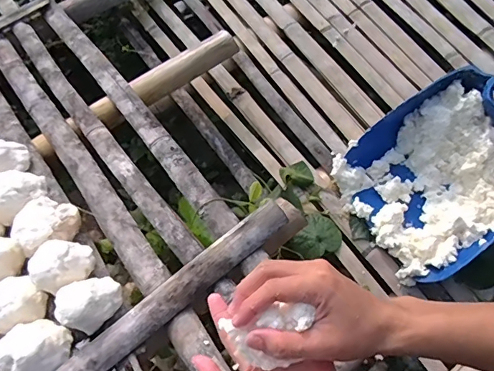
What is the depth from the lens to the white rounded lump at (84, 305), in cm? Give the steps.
Opposite edges: (54, 302), (123, 302)
Physical span across the view: about 9.3 cm
Span in the image = 123 - 54 = 69 px
Focal length: about 450 px
Distance from the camera = focal length * physical span / span in the image = 450 * 9.3 / 69 = 60.7 cm
